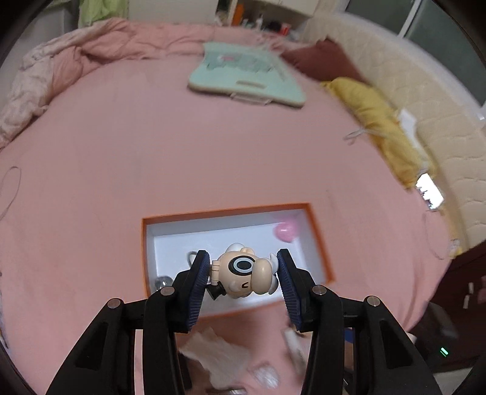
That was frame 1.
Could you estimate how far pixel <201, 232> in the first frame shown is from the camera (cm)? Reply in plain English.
Estimated at 29.2 cm.
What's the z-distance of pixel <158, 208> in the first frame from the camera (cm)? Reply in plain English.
Roughly 29.6 cm from the viewpoint.
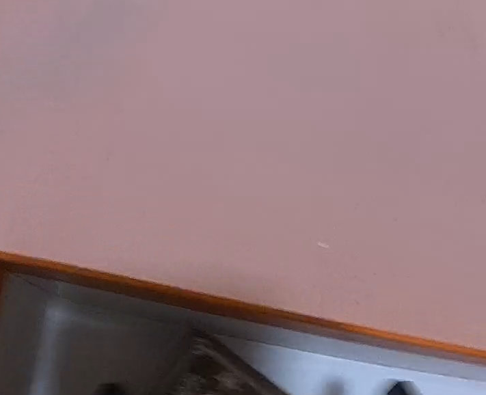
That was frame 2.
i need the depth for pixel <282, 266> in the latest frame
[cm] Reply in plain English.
16.3 cm from the camera.
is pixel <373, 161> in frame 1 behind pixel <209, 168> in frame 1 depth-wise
Yes
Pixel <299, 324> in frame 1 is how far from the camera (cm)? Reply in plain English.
About 6.1 cm from the camera.
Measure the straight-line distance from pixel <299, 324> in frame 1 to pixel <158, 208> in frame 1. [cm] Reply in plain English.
roughly 29.0 cm
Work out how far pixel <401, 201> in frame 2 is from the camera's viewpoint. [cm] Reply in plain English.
Looks like 18.2 cm.
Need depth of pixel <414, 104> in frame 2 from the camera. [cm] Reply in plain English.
Somewhere near 20.4 cm.
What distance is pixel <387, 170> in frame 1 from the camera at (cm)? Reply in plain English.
That's 51.7 cm.
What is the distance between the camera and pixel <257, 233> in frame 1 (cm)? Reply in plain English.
I'd say 31.3 cm.
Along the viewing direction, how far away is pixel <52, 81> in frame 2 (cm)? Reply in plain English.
Roughly 17.6 cm from the viewpoint.
